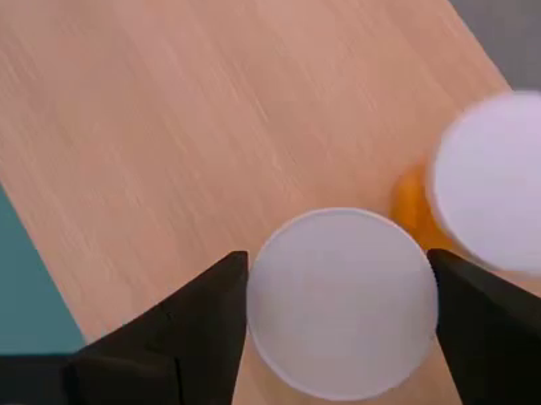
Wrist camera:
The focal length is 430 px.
[request] Work out how far the low light-wood shelf located at (173, 110) is from the white-capped cylindrical bottle located at (342, 300).
A. 10.4 centimetres
B. 18.7 centimetres
C. 33.6 centimetres
[reply] A. 10.4 centimetres
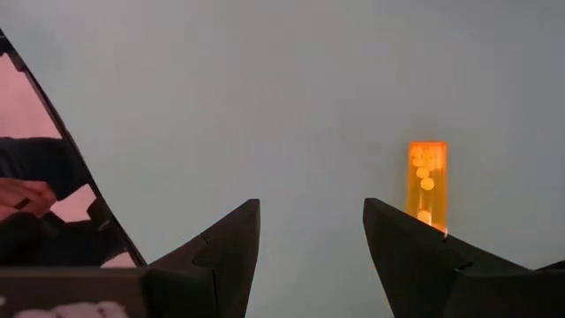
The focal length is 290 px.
[request] Work out how far the orange bottle located at (426, 180) is from the spot at pixel (381, 208).
A. 10.2 centimetres
B. 4.8 centimetres
C. 2.2 centimetres
[reply] A. 10.2 centimetres
